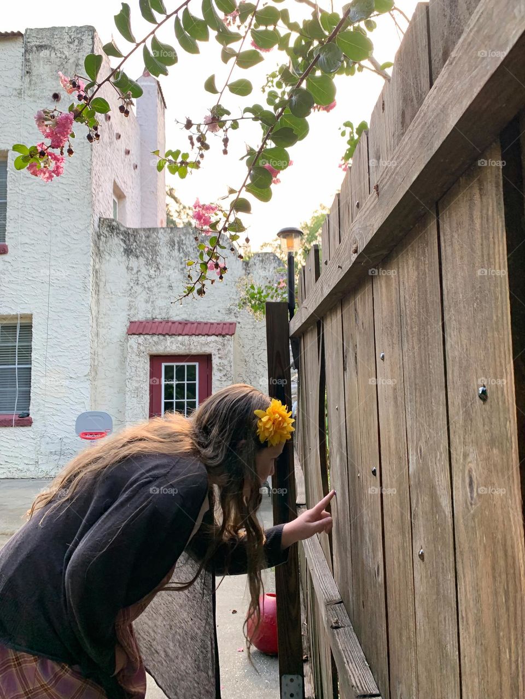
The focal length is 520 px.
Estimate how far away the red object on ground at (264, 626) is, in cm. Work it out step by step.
Opposite edges: (266, 593), (268, 655)
Physical span ~ 39.1 cm
Span in the image = sqrt((268 - 266)**2 + (655 - 593)**2) = 62 px
Distance from the camera = focal length * physical span / span in the image = 520 * 39.1 / 62 = 327.9 cm
